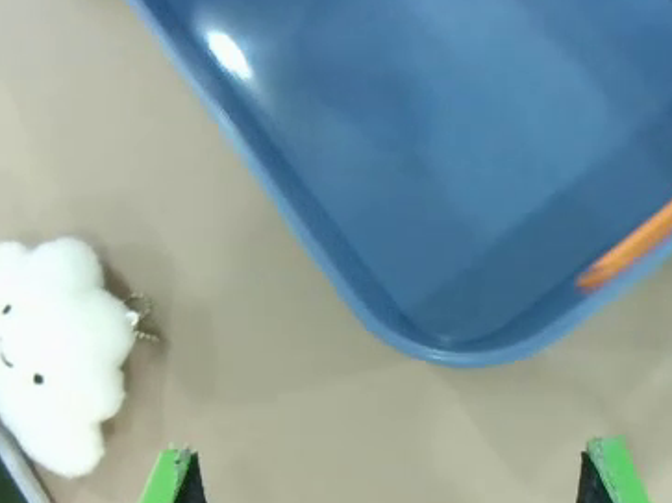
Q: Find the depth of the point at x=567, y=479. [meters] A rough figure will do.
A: 0.25 meters
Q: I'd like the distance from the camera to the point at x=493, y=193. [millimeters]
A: 269 millimeters
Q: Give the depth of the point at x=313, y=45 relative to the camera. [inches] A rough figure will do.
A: 12 inches
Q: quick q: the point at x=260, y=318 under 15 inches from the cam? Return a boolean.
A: true
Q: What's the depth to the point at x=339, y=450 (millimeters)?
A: 266 millimeters
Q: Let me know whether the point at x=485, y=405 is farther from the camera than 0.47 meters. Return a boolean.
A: false
